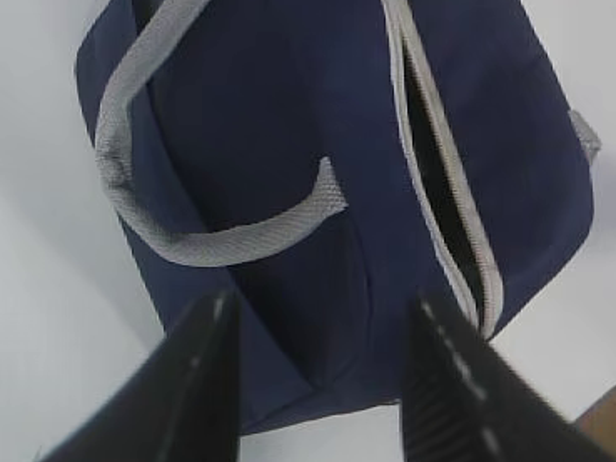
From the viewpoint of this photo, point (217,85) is 340 mm away.
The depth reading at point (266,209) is 335 mm.
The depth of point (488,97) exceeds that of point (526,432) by 254 mm.
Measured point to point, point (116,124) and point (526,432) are 317 mm apart.
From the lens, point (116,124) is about 373 mm away.
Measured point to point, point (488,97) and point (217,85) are 113 mm apart.
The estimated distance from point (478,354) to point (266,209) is 240 mm.
